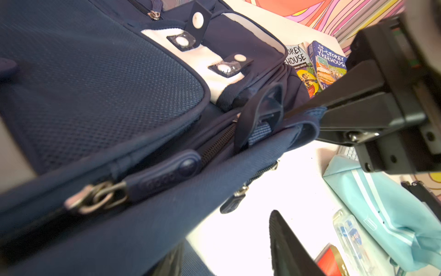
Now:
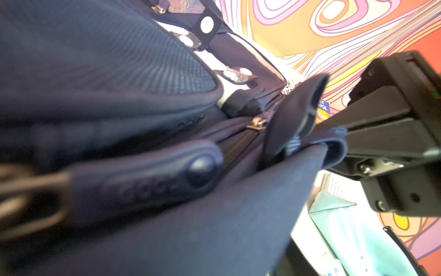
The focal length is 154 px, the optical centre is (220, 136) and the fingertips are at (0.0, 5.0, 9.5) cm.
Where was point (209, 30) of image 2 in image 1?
[200, 24]
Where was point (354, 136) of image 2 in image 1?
[333, 113]
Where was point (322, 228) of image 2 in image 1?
[336, 189]
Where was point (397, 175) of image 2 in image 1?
[381, 140]
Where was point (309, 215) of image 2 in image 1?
[323, 178]
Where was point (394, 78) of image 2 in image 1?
[373, 51]
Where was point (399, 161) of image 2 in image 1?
[373, 131]
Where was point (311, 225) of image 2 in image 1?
[326, 187]
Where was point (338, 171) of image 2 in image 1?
[330, 141]
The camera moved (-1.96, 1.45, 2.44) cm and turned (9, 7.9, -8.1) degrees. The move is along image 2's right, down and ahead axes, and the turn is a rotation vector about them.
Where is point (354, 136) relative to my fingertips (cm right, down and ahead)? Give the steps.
Match in image 1: (333, 113)
Lens distortion: small
With the camera's turn undone = (333, 113) rotated by (-9, -7.9, 8.1) degrees = (303, 152)
Parallax in x = 303 - 354 = -51 px
Pixels from centre = 303 - 220 = 83 px
Depth = (focal length × move right - pixels from centre × move ahead) / parallax = (154 × (-1.96) - 83 × 2.44) / (-51) = (-301.84 - 202.52) / (-51) = -504.36 / (-51) = 9.9 cm
Right of the camera = (x - centre x) × depth / focal length = (354 - 220) × 9.9 / 154 = 8.6 cm
Down from the camera = (y - centre y) × depth / focal length = (136 - 136) × 9.9 / 154 = 0.0 cm
Offset = (right, down, depth) - fingertips = (8.6, 0.0, 9.9) - (0.0, 5.0, 9.5) = (8.6, -5.0, 0.4) cm
Is that point where the fingertips would close? no
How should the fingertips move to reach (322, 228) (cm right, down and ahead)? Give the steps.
Match in image 1: (336, 189)
Lens distortion: small
With the camera's turn undone = (336, 189) rotated by (-9, -7.9, 8.1) degrees = (303, 226)
Parallax in x = 303 - 322 = -19 px
Pixels from centre = 303 - 220 = 83 px
Depth = (focal length × move right - pixels from centre × move ahead) / parallax = (154 × (-1.96) - 83 × 2.44) / (-19) = (-301.84 - 202.52) / (-19) = -504.36 / (-19) = 26.5 cm
Right of the camera ≈ 17.5 cm
Down from the camera ≈ 14.9 cm
Offset = (right, down, depth) - fingertips = (17.5, 14.9, 26.5) - (0.0, 5.0, 9.5) = (17.5, 9.9, 17.0) cm
Is that point where the fingertips would close? no
